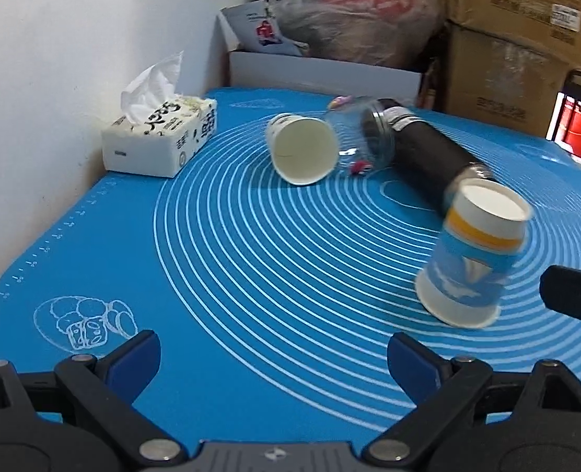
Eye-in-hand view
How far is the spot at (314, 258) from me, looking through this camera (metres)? 0.300
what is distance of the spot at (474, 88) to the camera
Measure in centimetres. 67.5
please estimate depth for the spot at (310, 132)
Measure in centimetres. 37.3
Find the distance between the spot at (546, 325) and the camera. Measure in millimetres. 249
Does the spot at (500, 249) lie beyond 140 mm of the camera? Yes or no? Yes.
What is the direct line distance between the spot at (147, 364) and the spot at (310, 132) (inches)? 11.7
